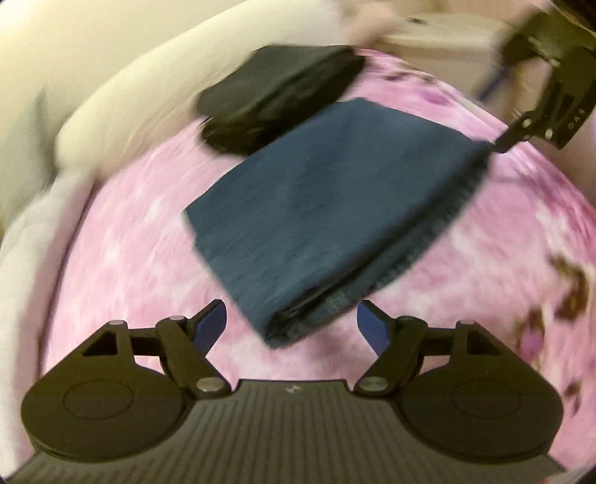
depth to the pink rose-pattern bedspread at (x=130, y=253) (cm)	46.4
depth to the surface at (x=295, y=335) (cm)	25.3
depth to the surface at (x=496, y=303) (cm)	19.0
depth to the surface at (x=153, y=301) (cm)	36.3
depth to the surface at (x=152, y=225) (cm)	48.1
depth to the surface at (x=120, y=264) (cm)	45.8
